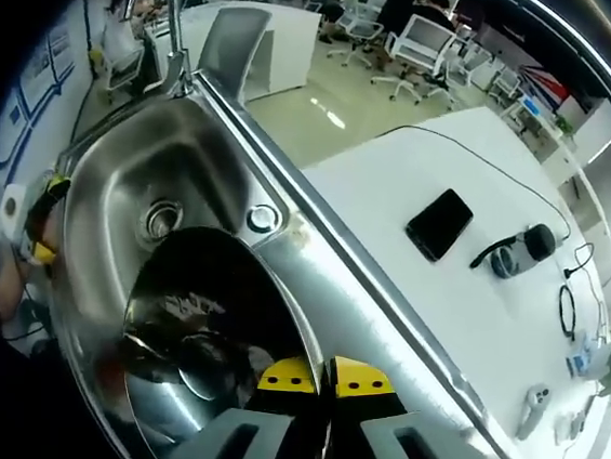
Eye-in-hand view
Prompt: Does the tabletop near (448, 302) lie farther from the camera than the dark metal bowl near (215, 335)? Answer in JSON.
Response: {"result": true}

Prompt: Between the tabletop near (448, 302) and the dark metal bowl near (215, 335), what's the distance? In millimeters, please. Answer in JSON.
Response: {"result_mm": 312}

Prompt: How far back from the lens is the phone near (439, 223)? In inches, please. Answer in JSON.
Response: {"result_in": 13.2}

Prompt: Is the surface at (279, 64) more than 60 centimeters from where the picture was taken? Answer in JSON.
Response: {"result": true}

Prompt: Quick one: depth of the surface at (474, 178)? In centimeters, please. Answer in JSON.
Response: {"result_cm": 42.2}

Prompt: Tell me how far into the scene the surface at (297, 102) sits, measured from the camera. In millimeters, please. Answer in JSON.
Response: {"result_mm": 1715}

